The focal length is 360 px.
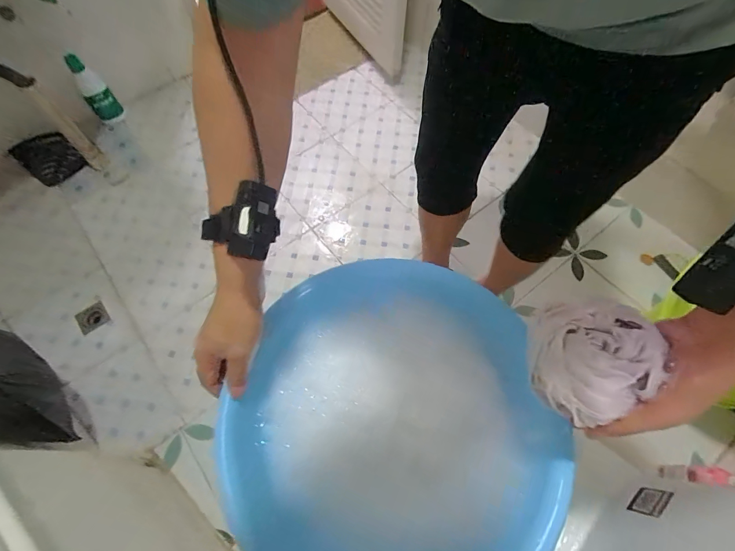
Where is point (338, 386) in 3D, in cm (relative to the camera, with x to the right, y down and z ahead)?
(-3.9, 14.8, 47.8)

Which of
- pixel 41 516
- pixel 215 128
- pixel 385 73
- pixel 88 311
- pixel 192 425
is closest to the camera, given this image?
pixel 215 128

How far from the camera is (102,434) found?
91.0cm

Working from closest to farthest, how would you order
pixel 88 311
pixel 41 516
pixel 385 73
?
pixel 41 516
pixel 88 311
pixel 385 73

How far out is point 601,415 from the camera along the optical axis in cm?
29.3

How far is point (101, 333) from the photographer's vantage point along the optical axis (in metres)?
1.086

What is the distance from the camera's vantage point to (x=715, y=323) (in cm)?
27.5

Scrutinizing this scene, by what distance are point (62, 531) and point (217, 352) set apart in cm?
55.5

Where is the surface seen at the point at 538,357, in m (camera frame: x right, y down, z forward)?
(0.159, 0.076, 0.335)

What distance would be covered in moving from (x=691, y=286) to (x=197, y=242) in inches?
50.37

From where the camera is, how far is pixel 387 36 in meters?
1.336

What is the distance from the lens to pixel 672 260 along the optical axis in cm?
110.7

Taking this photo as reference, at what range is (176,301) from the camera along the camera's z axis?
114.1cm

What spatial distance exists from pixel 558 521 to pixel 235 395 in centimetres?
35.9

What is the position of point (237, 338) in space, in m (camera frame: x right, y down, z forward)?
(-0.135, 0.065, 0.375)

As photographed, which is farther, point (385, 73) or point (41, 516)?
point (385, 73)

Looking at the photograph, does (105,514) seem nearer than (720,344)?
No

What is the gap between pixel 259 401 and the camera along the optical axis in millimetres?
447

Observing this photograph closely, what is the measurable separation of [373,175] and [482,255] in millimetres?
487

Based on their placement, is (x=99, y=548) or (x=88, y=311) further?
(x=88, y=311)

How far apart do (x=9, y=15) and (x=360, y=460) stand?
1.524m

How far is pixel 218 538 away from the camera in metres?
0.816

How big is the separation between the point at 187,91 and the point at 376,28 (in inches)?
31.54
